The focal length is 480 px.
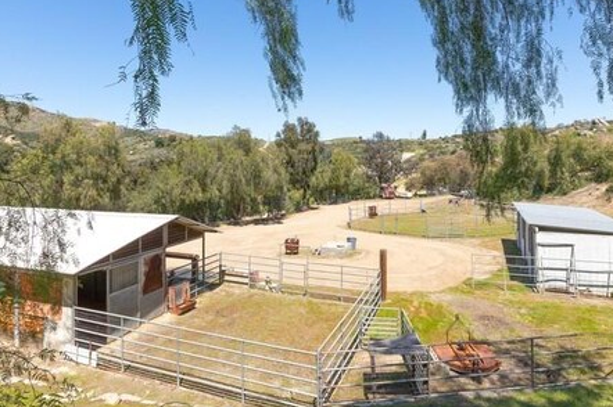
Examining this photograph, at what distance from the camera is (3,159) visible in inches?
134

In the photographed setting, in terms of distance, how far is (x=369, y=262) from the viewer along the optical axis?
71.4 feet

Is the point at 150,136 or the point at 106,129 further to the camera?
the point at 106,129

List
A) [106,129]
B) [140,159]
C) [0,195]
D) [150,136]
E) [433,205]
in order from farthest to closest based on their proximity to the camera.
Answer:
[433,205], [140,159], [106,129], [0,195], [150,136]

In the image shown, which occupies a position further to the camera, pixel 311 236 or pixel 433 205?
pixel 433 205

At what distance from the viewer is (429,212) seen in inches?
1582

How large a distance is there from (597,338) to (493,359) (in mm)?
4179

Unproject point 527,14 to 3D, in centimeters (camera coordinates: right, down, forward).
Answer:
(184, -157, 387)

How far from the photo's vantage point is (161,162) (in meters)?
32.0

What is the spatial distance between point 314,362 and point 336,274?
8344 millimetres

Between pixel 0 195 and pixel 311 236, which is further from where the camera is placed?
pixel 311 236

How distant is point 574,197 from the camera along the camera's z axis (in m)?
39.1

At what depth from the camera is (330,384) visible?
923 centimetres

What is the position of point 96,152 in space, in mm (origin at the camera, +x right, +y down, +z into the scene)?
(-11372, -2777, 25949)

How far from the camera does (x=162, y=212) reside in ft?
101

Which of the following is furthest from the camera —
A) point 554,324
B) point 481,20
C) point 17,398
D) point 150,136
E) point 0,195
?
point 554,324

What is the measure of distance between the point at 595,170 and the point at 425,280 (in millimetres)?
22206

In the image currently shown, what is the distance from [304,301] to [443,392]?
6911 millimetres

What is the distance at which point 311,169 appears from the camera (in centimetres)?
4603

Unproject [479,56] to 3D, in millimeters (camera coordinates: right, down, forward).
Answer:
(1414, -1211, 3842)

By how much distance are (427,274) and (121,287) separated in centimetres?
1165

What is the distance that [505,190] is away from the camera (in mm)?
4172

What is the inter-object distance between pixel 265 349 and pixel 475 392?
4900 mm
